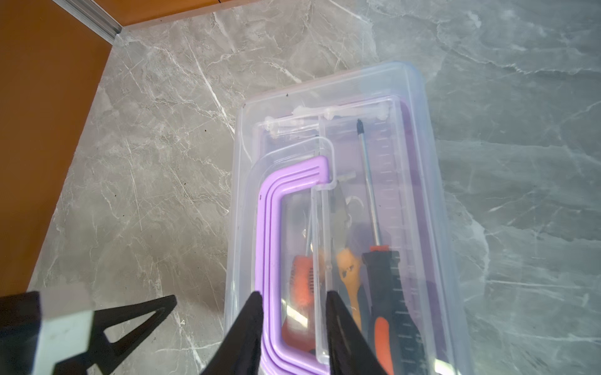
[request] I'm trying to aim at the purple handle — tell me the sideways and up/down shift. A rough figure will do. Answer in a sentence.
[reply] Correction is 0.00 meters to the right and 0.02 meters up.
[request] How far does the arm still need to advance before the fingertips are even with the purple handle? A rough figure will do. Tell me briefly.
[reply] Roughly 0.07 meters ahead of the tips.
